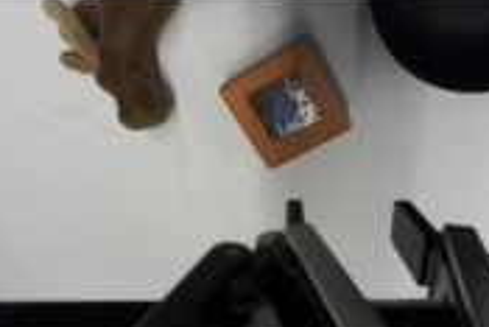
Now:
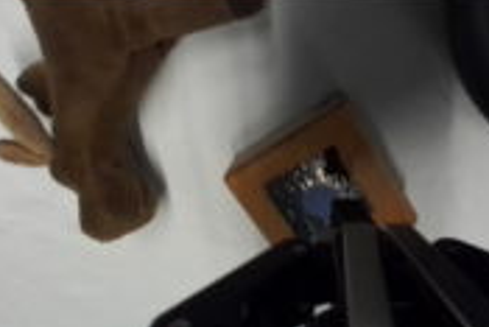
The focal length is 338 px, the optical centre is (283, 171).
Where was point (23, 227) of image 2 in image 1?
[65, 129]
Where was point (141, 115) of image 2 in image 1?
[158, 45]
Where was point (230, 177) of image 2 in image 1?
[224, 89]
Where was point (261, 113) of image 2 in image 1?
[247, 47]
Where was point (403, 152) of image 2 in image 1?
[347, 81]
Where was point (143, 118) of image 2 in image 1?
[160, 48]
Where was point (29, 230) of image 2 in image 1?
[69, 132]
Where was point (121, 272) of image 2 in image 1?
[138, 168]
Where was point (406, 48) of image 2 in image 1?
[351, 4]
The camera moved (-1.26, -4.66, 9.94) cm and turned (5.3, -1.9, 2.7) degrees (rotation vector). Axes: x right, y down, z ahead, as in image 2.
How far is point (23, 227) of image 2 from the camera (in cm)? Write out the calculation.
Same point in image 1: (65, 129)
Lens distortion: small
Without the rotation = (65, 129) rotated by (-5.3, 1.9, -2.7) degrees = (81, 171)
Parallax in x = 81 - 23 = 58 px
Pixels from centre = 81 - 283 = -202 px
Depth = (focal length · move right - pixels from centre · move ahead) / parallax = (338 · (-1.26) - (-202) · 9.94) / 58 = (-425.88 - (-2007.88)) / 58 = 1582 / 58 = 27.3 cm
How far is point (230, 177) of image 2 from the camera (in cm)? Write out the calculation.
Same point in image 1: (224, 89)
Lens distortion: small
Without the rotation = (224, 89) rotated by (-5.3, 1.9, -2.7) degrees = (233, 124)
Parallax in y = 124 - 177 = -53 px
Pixels from centre = 124 - 171 = -47 px
Depth = (focal length · move down - pixels from centre · move ahead) / parallax = (338 · (-4.66) - (-47) · 9.94) / (-53) = (-1575.08 - (-467.18)) / (-53) = -1107.9 / (-53) = 20.9 cm
